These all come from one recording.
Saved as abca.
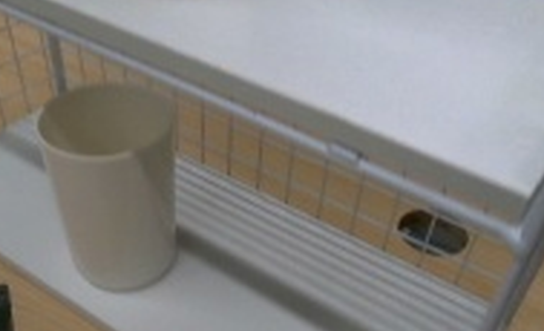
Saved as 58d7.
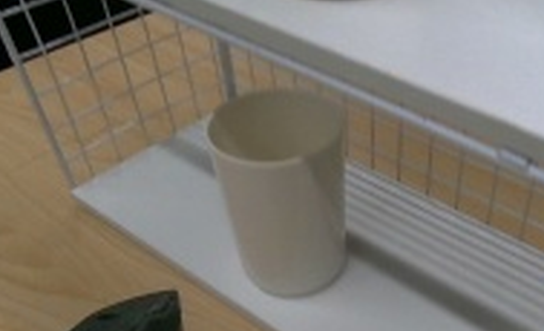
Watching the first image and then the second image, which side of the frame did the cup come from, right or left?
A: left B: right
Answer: A
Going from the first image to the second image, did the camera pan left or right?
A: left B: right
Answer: A
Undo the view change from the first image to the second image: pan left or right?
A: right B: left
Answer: A
